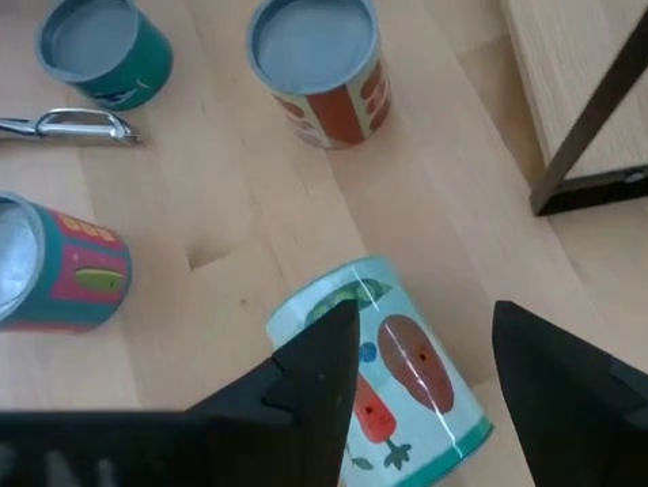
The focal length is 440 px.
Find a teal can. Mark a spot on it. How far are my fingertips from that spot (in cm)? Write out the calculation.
Where the fingertips would meet: pixel (433, 318), depth ≈ 10.9 cm
Teal can: pixel (42, 261), depth ≈ 19.4 cm
Forward = object depth − fingertip depth = 19.4 − 10.9 = 8.5 cm
Right of the fingertips ≈ -16.5 cm
Down from the fingertips ≈ -1.0 cm
Straight-line distance = √(forward² + right² + down²) = √(8.5² + (-16.5)² + (-1.0)²) = 18.6 cm
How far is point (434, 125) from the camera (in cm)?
24.9
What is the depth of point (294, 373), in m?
0.065
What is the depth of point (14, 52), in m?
0.293
